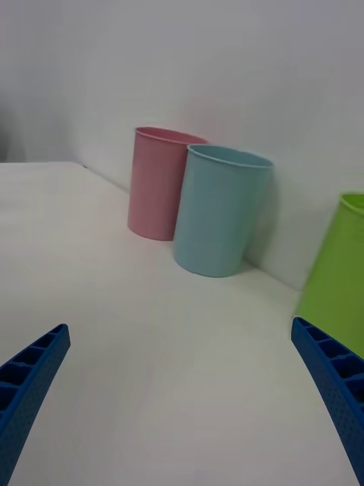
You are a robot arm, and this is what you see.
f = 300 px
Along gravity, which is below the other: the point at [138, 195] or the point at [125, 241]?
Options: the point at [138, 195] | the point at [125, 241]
the point at [125, 241]
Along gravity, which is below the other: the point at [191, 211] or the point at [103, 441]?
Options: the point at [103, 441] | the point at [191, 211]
the point at [103, 441]
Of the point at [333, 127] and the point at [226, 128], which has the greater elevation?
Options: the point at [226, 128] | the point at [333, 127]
the point at [333, 127]
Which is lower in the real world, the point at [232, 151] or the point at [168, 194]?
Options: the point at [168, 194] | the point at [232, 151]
the point at [168, 194]
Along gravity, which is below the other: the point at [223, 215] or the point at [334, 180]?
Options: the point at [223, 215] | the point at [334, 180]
the point at [223, 215]
